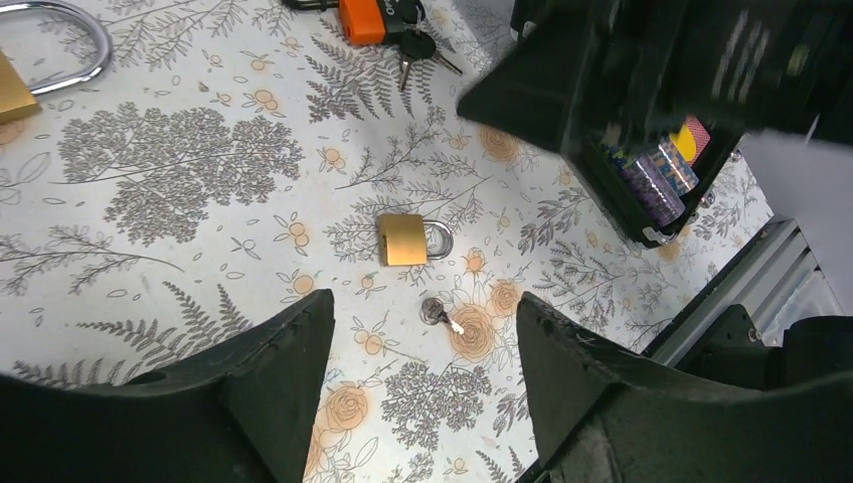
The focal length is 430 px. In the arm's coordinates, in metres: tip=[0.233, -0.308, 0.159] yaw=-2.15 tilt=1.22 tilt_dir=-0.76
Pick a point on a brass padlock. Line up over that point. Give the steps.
Brass padlock: at (403, 251)
Going straight down, the gripper lands at: (321, 336)
Error right in the picture ≈ 0.049 m
Error up in the picture ≈ 0.060 m
Picture right, in the arm's axes = (cos(yaw), sin(yaw)) = (cos(-2.15), sin(-2.15)) = (-0.547, -0.837)
Picture up, in the arm's axes = (-sin(yaw), cos(yaw)) = (0.837, -0.547)
Move = error right · picture right + error up · picture up = 0.049 · (-0.547, -0.837) + 0.060 · (0.837, -0.547) = (0.023, -0.074) m
Goal = tip + move = (0.233, -0.308) + (0.023, -0.074) = (0.256, -0.382) m
Length of the move = √(0.023² + (-0.074)²) = 0.077 m
Lined up before the move (within 0.02 m)? 0.077 ≥ 0.02, so no
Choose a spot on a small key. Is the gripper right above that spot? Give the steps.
Small key: at (418, 49)
Going straight down, the gripper lands at: (321, 336)
Error right in the picture ≈ 0.058 m
Error up in the picture ≈ 0.234 m
Picture right, in the arm's axes = (cos(yaw), sin(yaw)) = (cos(-2.15), sin(-2.15)) = (-0.547, -0.837)
Picture up, in the arm's axes = (-sin(yaw), cos(yaw)) = (0.837, -0.547)
Move = error right · picture right + error up · picture up = 0.058 · (-0.547, -0.837) + 0.234 · (0.837, -0.547) = (0.164, -0.177) m
Goal = tip + move = (0.233, -0.308) + (0.164, -0.177) = (0.397, -0.485) m
Length of the move = √(0.164² + (-0.177)²) = 0.241 m
Lined up (within 0.02 m)? 0.241 ≥ 0.02, so no
